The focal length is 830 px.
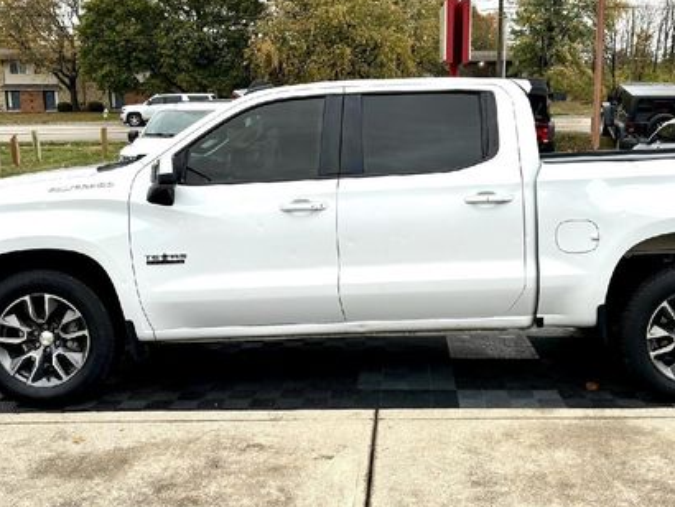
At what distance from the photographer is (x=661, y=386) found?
15.0ft

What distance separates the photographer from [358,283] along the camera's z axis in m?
4.57

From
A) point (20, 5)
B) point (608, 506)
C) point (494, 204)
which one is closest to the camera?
point (608, 506)

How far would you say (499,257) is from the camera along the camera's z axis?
453cm

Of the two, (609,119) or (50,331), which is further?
(609,119)

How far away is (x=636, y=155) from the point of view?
4572 mm

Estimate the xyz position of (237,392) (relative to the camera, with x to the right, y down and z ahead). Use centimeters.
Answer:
(-60, 84, 515)

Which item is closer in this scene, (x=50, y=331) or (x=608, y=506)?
(x=608, y=506)

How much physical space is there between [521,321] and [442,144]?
1.10 m

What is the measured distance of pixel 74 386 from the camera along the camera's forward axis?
4782 mm

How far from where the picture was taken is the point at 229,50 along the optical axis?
1939 inches

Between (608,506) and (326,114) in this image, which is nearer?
(608,506)

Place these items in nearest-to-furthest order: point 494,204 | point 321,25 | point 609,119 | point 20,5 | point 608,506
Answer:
point 608,506 < point 494,204 < point 609,119 < point 321,25 < point 20,5

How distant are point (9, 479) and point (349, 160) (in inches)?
89.9

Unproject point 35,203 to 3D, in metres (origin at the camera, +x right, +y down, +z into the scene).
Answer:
(-1.65, -0.28, 4.67)

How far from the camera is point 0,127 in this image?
43.7 m

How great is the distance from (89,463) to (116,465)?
13 cm

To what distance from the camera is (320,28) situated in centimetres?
3400

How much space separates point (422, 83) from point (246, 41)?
46.3m

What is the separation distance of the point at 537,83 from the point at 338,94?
10.4 meters

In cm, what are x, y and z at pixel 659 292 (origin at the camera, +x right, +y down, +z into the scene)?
(178, 21, 451)

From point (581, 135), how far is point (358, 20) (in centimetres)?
1061

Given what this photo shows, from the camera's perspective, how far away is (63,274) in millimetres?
4742
